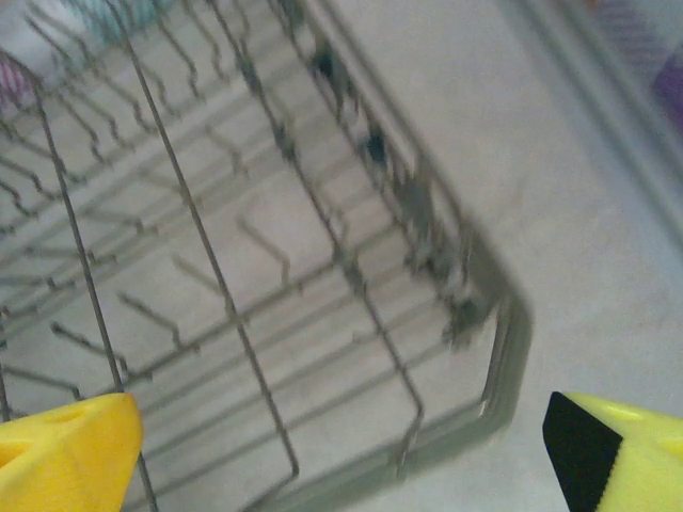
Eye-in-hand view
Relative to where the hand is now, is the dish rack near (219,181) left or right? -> left
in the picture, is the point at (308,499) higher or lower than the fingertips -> lower
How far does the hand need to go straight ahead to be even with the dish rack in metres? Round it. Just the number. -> 0.29
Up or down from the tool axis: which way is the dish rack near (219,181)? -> down
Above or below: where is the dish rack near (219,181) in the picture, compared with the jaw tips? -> above
